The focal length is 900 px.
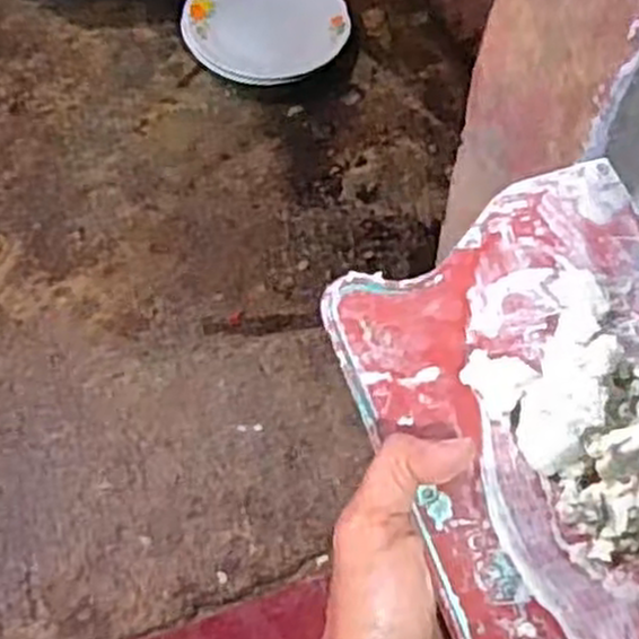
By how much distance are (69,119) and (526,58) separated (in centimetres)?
75.4

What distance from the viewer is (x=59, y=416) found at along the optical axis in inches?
34.16

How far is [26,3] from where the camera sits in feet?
4.105

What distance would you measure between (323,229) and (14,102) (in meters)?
0.438

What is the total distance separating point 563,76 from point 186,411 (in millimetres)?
521

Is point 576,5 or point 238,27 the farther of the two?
point 238,27

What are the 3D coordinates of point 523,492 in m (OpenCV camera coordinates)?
(0.075, 0.063, 0.328)

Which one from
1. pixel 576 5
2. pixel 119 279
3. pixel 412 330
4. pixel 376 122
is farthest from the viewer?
pixel 376 122

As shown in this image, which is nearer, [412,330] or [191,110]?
[412,330]

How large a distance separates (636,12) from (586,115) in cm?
7.5

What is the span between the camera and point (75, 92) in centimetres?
114.8

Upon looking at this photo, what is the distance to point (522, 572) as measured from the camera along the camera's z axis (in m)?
0.317

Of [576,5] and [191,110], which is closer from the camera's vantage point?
[576,5]

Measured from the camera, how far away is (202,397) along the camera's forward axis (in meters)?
0.888

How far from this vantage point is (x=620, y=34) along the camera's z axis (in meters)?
0.429

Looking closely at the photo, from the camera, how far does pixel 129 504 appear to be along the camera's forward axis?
81.3 cm

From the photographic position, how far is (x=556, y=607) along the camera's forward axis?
0.313 metres

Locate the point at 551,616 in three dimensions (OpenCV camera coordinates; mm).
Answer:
(81, 103, 311)

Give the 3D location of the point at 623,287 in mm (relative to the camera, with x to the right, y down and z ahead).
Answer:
(125, -13, 364)

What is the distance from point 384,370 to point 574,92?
0.748ft

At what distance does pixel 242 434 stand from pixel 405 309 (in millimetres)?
531

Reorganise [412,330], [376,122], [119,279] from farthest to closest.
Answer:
[376,122], [119,279], [412,330]

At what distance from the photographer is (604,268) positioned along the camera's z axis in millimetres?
366
